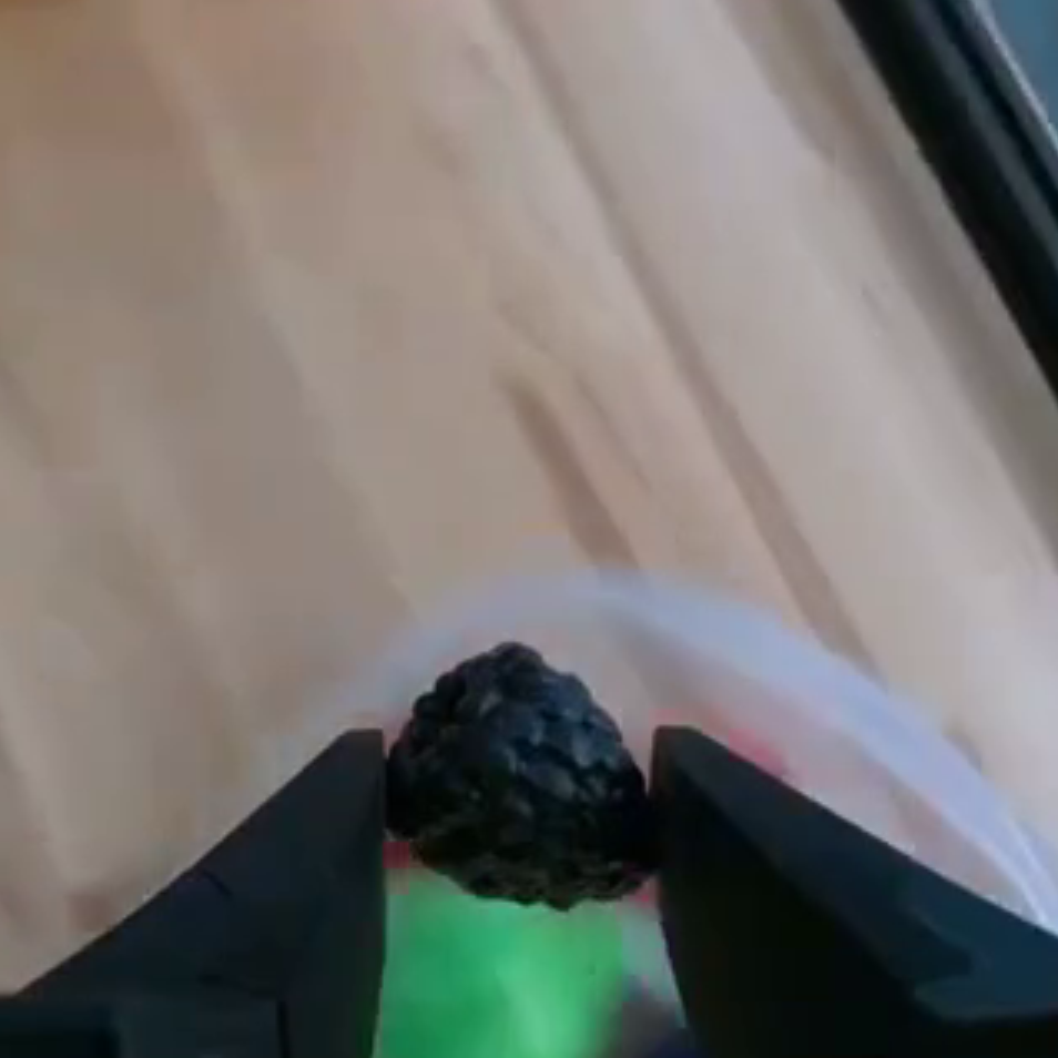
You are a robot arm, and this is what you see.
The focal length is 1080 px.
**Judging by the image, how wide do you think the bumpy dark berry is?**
roughly 2.7 cm

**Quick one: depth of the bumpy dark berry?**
Its depth is about 10.0 cm.

